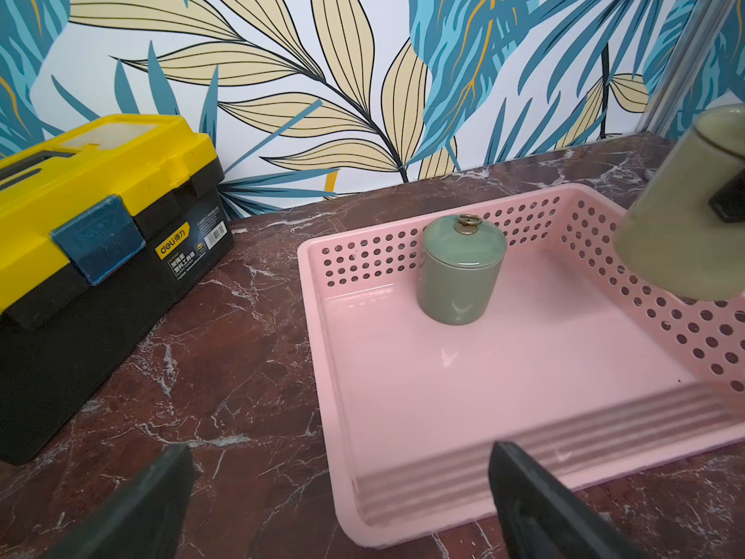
Relative to the yellow-green canister, is a rightward gripper move in the camera view a move toward or away from it?
Answer: toward
To spot the pink basket at x=621, y=379 near the beginning of an edge-to-edge sweep of the photo, should the sweep begin at the right or left edge?
Answer: right
After a horizontal flip of this photo, the gripper would be on which side of the yellow-green canister: left or right?
Answer: right
